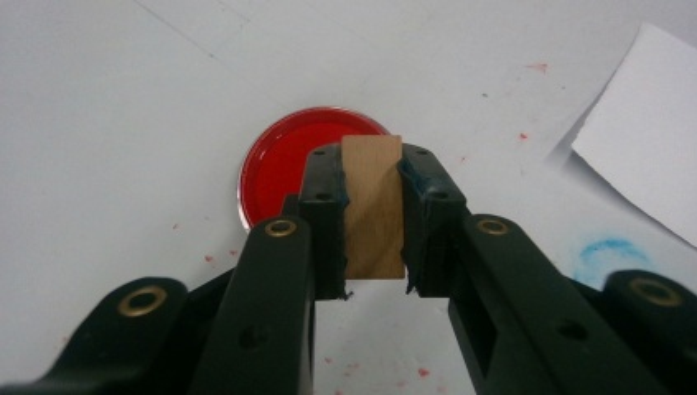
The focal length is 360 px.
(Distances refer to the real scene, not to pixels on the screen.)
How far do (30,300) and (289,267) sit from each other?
6.83 inches

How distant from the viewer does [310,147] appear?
0.561 ft

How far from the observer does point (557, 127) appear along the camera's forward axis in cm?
18.4

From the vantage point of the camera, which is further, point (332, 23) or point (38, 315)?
point (332, 23)

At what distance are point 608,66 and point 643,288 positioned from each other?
17.9cm

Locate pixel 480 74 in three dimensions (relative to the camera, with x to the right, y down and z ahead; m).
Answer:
(0.072, -0.067, 0.193)

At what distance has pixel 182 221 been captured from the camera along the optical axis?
0.175 metres

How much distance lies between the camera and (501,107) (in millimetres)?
188

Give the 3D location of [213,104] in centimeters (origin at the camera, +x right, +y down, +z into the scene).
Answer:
(-7.3, -5.0, 19.2)

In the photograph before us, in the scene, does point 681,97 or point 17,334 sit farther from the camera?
point 681,97

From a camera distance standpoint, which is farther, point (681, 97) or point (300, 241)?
point (681, 97)

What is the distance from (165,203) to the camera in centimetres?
17.8

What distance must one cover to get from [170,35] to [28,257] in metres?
0.137

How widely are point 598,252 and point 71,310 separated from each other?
0.247 m

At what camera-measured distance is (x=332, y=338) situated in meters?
0.158

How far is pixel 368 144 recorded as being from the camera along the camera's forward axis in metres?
0.103

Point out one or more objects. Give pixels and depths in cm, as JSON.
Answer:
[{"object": "round red ink dish", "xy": [280, 165], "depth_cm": 16.8}, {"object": "small upright wooden block", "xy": [373, 204], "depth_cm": 10.2}]

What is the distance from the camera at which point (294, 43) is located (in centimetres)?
20.1
